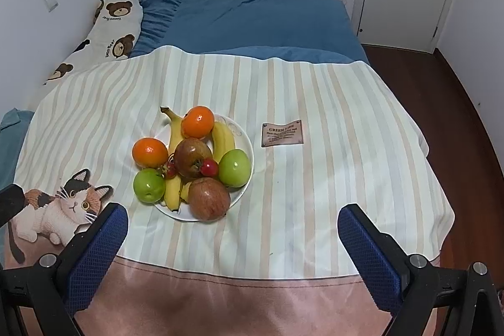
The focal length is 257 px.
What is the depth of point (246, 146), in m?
0.474
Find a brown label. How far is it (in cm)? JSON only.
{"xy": [282, 135], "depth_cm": 47.8}
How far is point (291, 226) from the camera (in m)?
0.378
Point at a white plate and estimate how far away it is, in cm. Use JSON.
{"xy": [244, 143], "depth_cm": 47.9}
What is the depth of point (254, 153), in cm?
46.9
